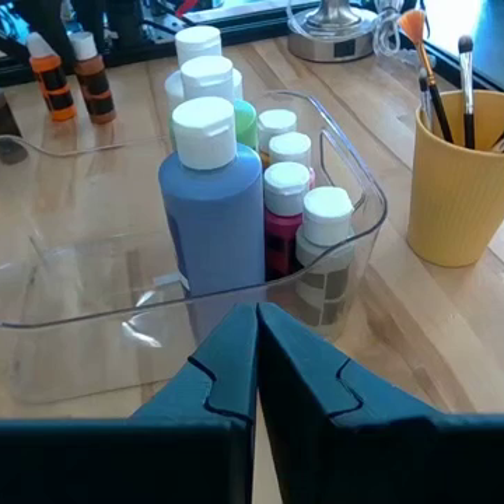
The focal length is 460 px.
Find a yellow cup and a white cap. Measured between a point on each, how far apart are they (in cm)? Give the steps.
Yellow cup: at (469, 181), depth: about 27.7 cm
White cap: at (205, 114), depth: about 19.5 cm
Offset across the image: about 15.9 cm
Depth offset = 27.7 - 19.5 = 8.2 cm
Straight-line distance = sqrt(offset across the image^2 + depth offset^2) = sqrt(15.9^2 + 8.2^2) = 17.9 cm
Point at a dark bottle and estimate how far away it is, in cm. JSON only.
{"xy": [90, 63], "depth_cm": 51.6}
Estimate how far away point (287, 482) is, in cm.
7.7
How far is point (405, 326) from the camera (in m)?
0.305
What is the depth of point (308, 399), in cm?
6.5
